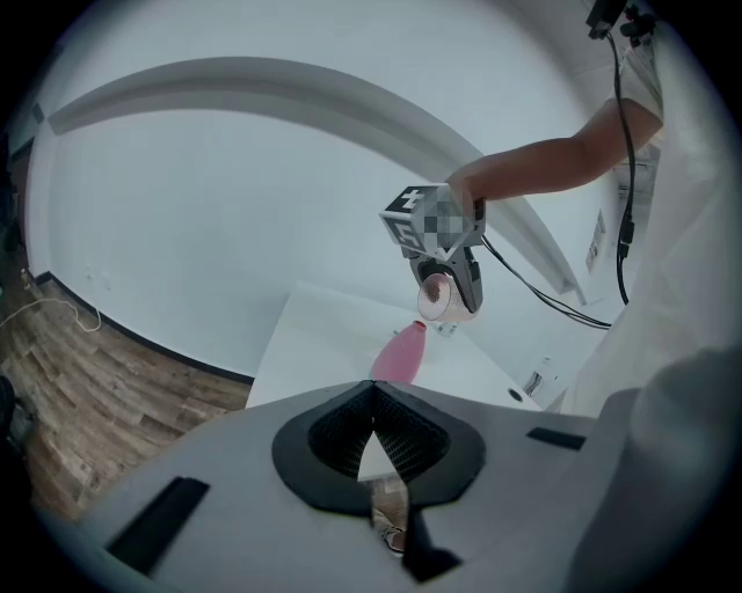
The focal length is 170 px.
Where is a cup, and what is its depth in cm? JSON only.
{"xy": [439, 295], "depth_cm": 28.3}
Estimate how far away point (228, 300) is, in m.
0.656
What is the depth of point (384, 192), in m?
0.625
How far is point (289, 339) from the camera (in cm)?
33.7
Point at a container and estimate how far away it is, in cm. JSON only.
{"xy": [399, 352], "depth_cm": 29.7}
